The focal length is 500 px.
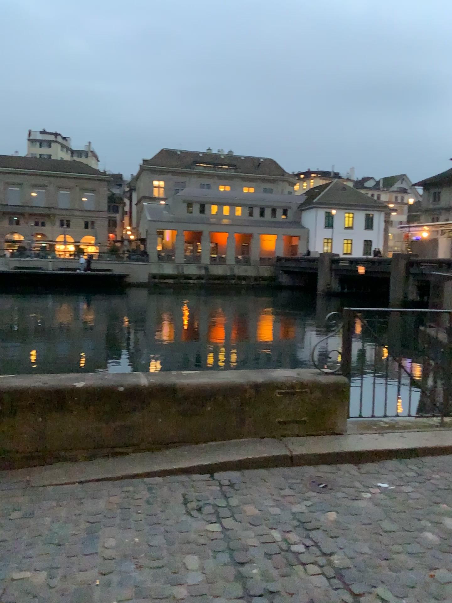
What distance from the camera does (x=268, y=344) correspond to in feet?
13.9

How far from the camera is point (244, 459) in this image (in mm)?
3695

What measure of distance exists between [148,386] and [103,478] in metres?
0.75

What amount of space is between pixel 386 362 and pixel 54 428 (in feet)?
9.08

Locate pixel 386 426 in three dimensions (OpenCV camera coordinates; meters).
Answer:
(1.37, 1.12, 4.24)

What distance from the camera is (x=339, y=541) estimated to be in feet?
8.48

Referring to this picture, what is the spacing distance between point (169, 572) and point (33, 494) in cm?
125

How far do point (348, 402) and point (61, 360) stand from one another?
2399 mm

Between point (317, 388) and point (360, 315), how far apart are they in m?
0.75

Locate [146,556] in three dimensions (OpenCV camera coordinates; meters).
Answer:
(-0.39, 1.27, 2.43)

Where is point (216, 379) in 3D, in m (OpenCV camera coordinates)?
(-0.07, 0.68, 4.02)

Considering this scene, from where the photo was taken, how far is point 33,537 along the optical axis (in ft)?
8.51

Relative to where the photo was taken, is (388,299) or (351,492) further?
(388,299)

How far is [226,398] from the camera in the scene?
155 inches

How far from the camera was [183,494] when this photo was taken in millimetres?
3141

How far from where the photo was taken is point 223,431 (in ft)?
12.8

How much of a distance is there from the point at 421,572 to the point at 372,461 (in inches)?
55.8

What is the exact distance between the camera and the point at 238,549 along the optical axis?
2.51m

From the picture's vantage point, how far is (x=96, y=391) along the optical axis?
3717 millimetres
